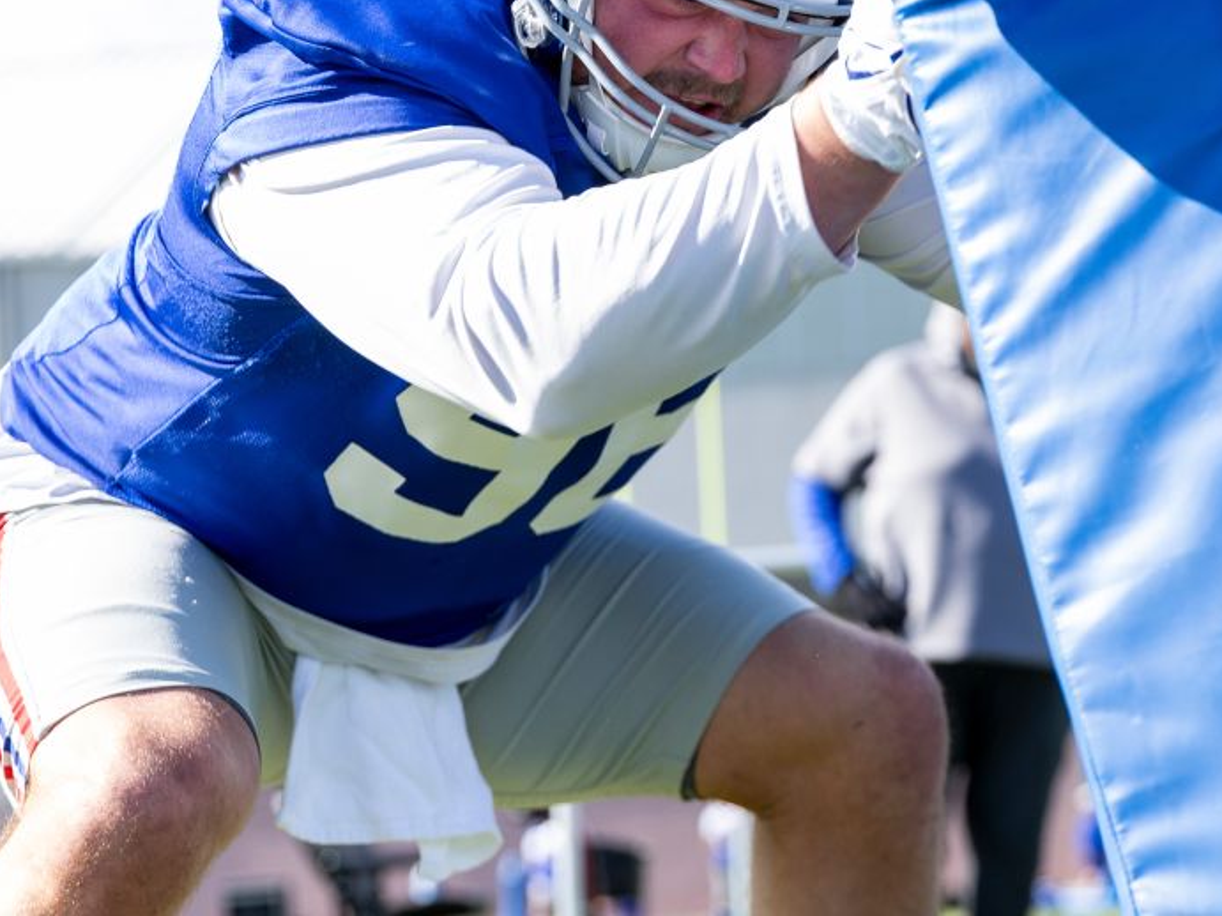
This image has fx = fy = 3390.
Prompt: If you measured straight from the white towel at <386, 738> to the blue practice jersey at <267, 370> with a ruler, what would you get (feet)? Leave out the unit.
Response: 1.2

Prompt: From where this photo was taken, how far away is the blue practice jersey (feet)? Leave out the unit.
Response: 9.0

Prompt: Estimate how far from the lens the white long-sleeve undershirt is. (Unit: feet) Leave out the unit.
Response: 7.5

Prompt: Please tell me the depth of the white towel at <386, 738> as seen from the camera. (Unit: feet) Leave out the unit.
Response: 9.5

Prompt: Depth estimate for the point at <740, 89>, please. (Unit: feet) Leave out the unit.
Response: 8.9

Prompt: In terms of distance to the camera, which is greater: the point at <635, 559> or the point at <163, 596>?
Response: point at <635, 559>

Prompt: the depth at the point at <577, 695> (feet)? Leave out the unit.
Response: 10.0

